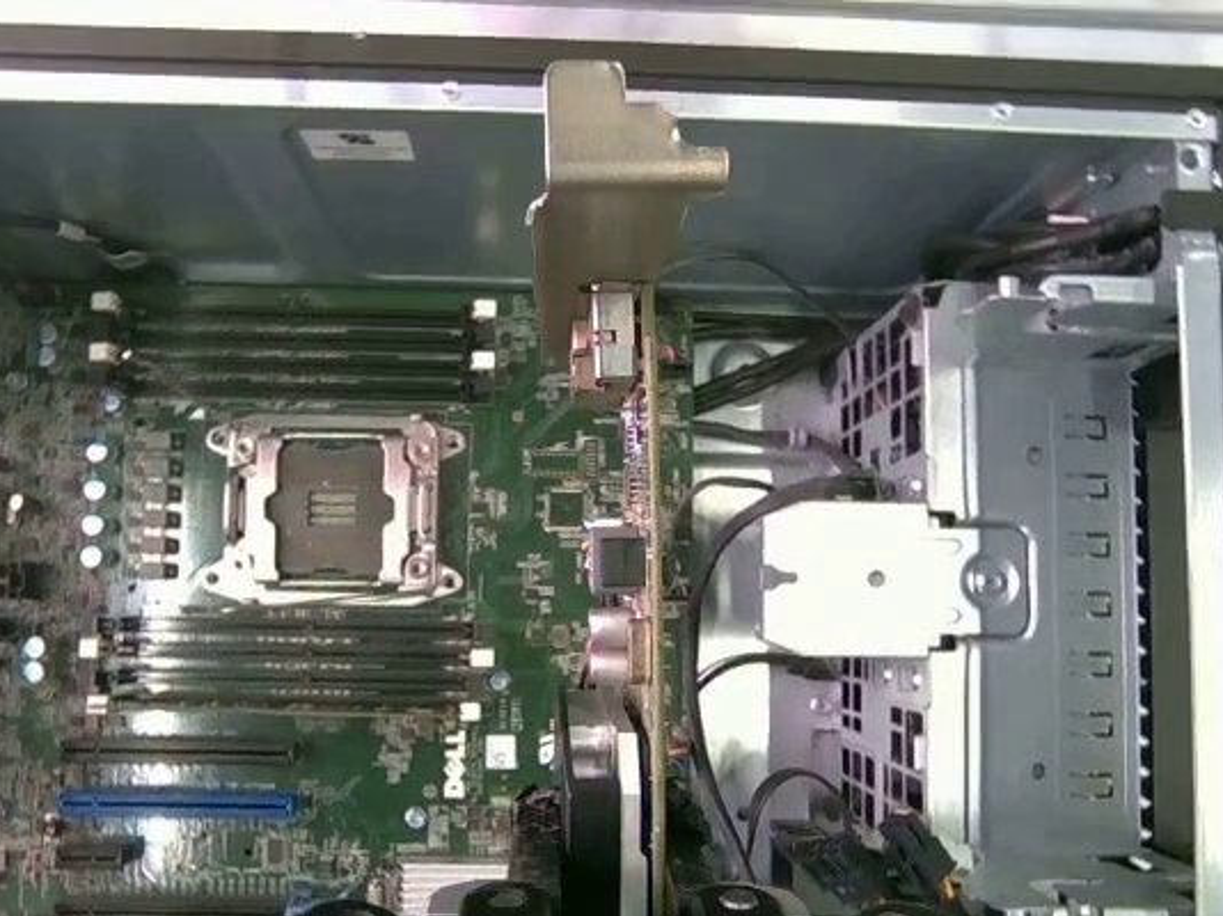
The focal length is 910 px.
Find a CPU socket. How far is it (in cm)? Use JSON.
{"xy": [330, 516], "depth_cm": 35.7}
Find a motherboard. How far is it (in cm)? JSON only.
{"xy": [285, 555], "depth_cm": 35.5}
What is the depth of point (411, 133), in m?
0.246
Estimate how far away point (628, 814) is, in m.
0.131
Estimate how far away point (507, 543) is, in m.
0.361
